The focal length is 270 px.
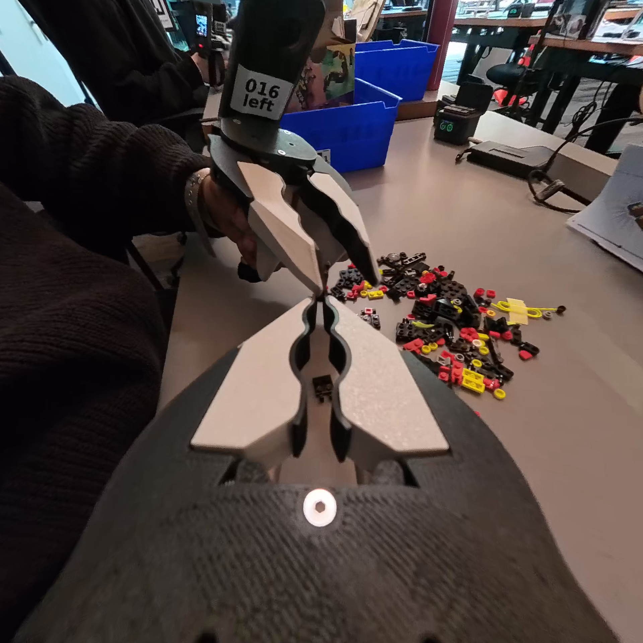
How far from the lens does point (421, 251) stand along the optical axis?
34.7cm

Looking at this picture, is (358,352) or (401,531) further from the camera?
(358,352)

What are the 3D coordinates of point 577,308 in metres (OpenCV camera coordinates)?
(0.259, -0.013, 0.273)

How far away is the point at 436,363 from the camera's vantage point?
234 millimetres

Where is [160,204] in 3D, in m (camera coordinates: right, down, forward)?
(-0.159, -0.116, 0.266)

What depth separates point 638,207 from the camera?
12.09 inches

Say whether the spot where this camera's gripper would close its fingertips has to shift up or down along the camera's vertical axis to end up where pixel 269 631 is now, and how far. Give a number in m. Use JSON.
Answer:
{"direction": "down", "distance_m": 0.057}

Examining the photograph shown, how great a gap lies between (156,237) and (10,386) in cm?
185.1

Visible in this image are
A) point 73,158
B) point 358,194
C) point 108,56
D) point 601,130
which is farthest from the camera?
point 601,130

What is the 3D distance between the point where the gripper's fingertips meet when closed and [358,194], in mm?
367

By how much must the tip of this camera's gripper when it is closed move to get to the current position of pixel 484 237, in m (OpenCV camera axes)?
(0.216, -0.097, 0.206)

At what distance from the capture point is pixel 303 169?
19.6 cm

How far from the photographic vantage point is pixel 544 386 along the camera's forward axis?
221 mm

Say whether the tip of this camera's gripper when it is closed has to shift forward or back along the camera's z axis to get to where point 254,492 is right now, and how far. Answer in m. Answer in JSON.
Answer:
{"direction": "back", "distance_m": 0.101}

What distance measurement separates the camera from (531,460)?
7.35 inches

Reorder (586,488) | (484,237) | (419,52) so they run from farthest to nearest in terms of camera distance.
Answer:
1. (419,52)
2. (484,237)
3. (586,488)

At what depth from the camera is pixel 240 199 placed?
0.156 meters

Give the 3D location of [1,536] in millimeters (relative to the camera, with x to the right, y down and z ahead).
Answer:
(-162, 109, 137)

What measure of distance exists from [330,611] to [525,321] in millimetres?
303

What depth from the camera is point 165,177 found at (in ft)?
0.815

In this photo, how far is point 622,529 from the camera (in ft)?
0.528

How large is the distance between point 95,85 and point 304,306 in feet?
3.545

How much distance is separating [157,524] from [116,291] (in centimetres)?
21.6

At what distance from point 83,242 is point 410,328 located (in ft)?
1.212

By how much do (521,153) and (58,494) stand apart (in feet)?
2.349

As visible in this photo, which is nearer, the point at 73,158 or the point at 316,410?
the point at 316,410

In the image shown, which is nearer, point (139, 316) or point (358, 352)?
point (358, 352)
